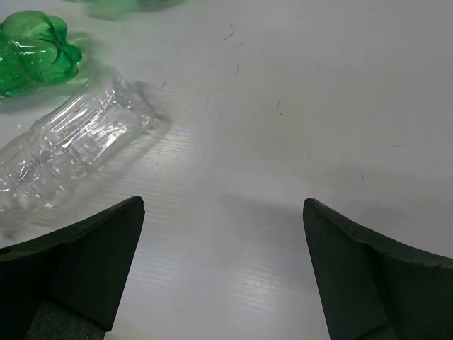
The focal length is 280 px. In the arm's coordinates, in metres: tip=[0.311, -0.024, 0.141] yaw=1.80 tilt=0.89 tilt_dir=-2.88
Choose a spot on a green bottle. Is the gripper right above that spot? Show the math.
Green bottle: pixel (38, 58)
Spot straight below the gripper: (232, 189)
Offset right in the image ≈ -0.166 m
Offset up in the image ≈ 0.114 m
Image right, in the arm's axes = (cos(yaw), sin(yaw)) = (cos(1.80), sin(1.80)) = (-0.227, 0.974)
Image up, in the arm's axes = (-sin(yaw), cos(yaw)) = (-0.974, -0.227)
Move = offset right × image right + offset up × image up = -0.166 × (-0.227, 0.974) + 0.114 × (-0.974, -0.227) = (-0.073, -0.188) m
New position = tip + move = (0.311, -0.024) + (-0.073, -0.188) = (0.238, -0.212) m
Length of the move = √((-0.073)² + (-0.188)²) = 0.202 m
Lined up (within 0.02 m)? 0.202 ≥ 0.02, so no
